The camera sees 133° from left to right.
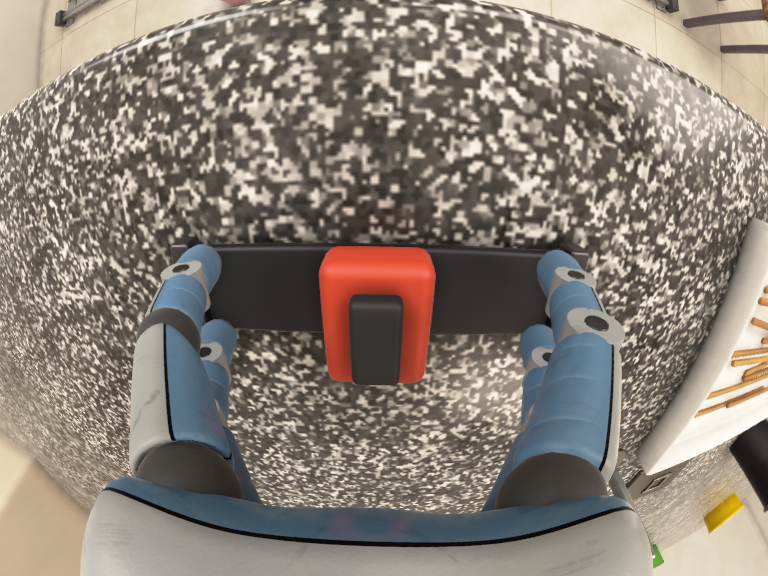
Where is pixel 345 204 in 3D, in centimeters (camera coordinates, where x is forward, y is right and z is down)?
(15.1, -1.8, -3.9)

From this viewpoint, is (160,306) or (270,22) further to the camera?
(270,22)

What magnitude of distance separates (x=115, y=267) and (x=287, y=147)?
143 millimetres

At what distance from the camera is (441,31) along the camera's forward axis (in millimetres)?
113

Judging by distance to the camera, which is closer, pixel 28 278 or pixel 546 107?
pixel 546 107

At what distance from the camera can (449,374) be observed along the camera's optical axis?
0.653 ft

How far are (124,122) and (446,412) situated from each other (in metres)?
0.272

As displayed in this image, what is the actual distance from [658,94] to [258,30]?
0.691ft

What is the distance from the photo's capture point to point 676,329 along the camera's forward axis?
188mm

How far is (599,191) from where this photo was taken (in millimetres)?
145

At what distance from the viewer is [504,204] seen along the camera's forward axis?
15.0 centimetres

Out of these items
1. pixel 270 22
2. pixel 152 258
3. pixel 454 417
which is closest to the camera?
pixel 270 22

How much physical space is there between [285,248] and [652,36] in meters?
1.551

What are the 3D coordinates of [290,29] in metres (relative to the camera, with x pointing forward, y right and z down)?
(0.112, -0.042, -0.116)

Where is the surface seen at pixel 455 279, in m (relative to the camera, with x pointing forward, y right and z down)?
(0.158, 0.035, -0.004)

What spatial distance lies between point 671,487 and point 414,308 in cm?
66.5

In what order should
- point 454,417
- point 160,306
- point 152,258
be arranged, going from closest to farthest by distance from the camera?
point 160,306 → point 152,258 → point 454,417

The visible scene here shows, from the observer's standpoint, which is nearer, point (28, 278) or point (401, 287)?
point (401, 287)

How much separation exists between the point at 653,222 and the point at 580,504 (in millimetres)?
195

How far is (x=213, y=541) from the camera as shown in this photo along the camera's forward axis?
25mm

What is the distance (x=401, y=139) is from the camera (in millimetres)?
137

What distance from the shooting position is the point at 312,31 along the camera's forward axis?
0.371 ft

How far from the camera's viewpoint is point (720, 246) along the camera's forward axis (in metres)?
0.154
